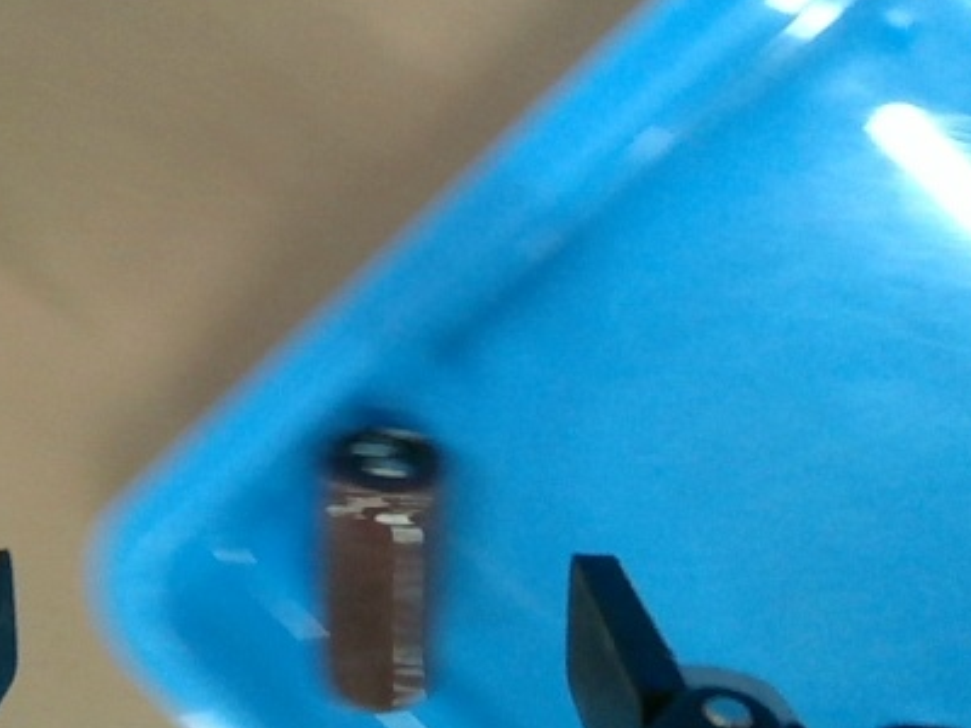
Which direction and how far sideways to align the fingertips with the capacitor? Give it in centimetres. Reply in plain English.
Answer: I'd say 1.7cm to the right.
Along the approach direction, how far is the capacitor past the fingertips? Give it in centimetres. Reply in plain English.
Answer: Approximately 3.4cm.
